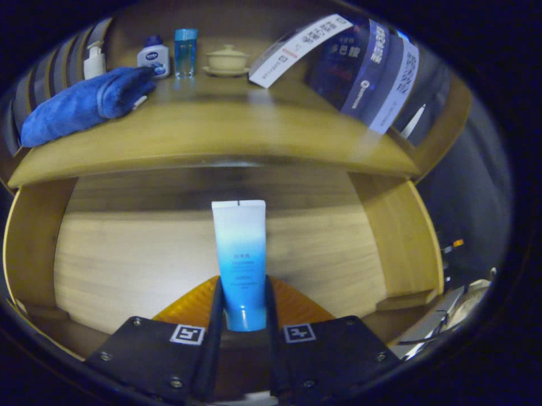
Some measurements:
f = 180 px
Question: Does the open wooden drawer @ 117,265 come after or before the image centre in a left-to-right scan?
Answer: before

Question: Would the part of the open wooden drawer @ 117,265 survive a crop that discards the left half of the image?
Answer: no

